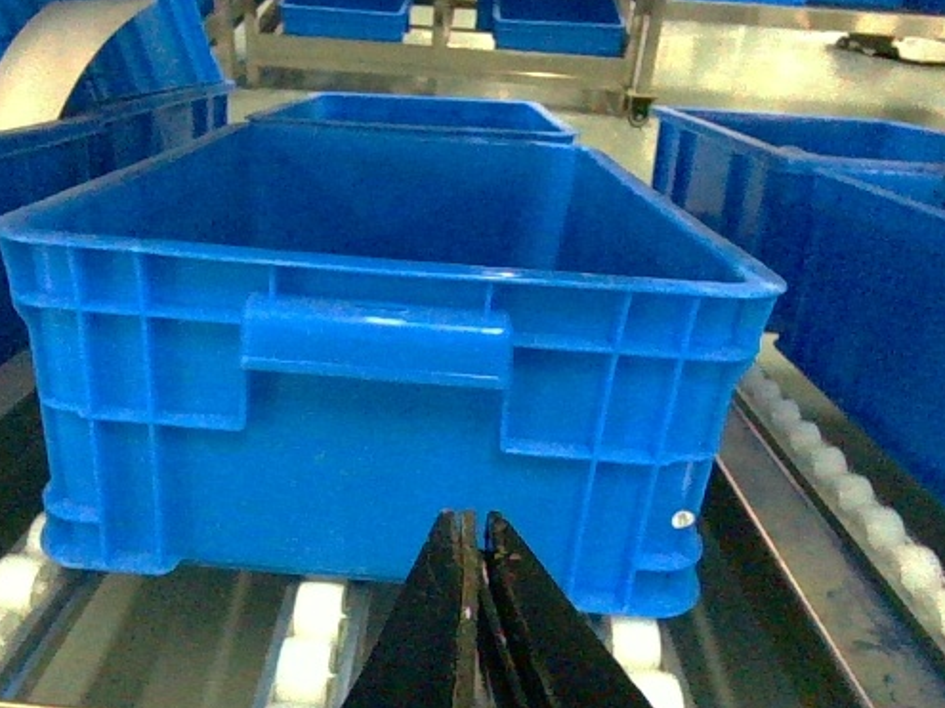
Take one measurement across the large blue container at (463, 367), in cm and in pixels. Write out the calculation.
True size ≈ 29.4 cm
Edges: (32, 331), (732, 390)
Size in the image = sqrt((732 - 32)^2 + (390 - 331)^2) = 702 px
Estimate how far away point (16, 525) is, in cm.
41.5
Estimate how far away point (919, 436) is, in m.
0.502
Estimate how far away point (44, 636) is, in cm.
35.4
